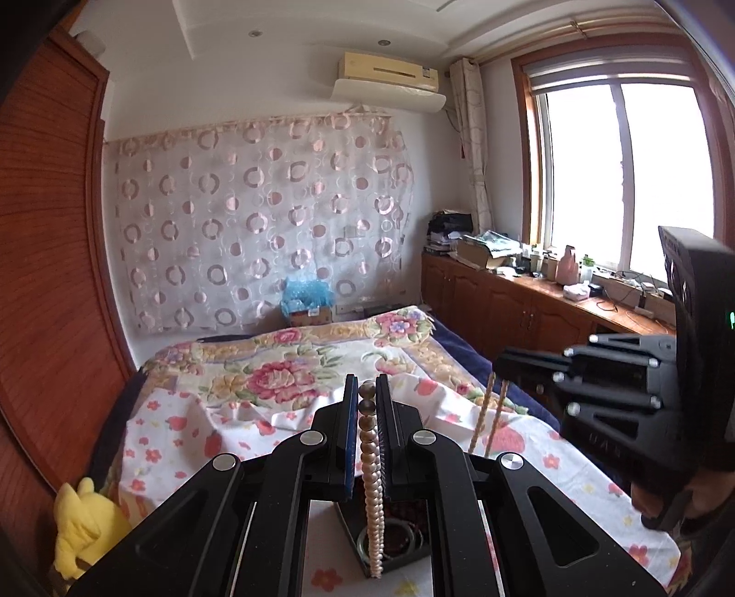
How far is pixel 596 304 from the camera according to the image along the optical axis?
1.084m

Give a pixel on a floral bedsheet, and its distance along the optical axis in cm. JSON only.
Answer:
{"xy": [285, 391], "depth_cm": 99.7}

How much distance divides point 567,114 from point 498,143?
2.080 feet

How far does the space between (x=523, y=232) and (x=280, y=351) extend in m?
1.775

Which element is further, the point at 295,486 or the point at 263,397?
the point at 263,397

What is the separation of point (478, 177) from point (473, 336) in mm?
1206

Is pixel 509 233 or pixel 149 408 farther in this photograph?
pixel 509 233

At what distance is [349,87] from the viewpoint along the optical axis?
150.3cm

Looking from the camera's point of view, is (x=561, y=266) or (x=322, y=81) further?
(x=322, y=81)

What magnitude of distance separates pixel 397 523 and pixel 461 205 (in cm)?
237.7

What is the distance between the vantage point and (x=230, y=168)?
1.581m

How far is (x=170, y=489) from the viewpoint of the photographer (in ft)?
1.518

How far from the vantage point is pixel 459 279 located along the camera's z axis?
1.939m

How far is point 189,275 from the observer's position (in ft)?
5.598

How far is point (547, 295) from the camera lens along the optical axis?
1246mm

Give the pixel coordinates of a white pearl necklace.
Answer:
[373, 487]

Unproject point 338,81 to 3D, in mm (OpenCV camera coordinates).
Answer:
(-194, -1540, 1419)

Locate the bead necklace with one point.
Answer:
(482, 413)

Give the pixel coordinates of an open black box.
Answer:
(403,560)

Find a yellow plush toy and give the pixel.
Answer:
[83,528]

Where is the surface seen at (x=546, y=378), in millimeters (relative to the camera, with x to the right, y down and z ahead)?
(102, 38, 135)

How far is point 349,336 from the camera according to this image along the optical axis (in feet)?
4.506
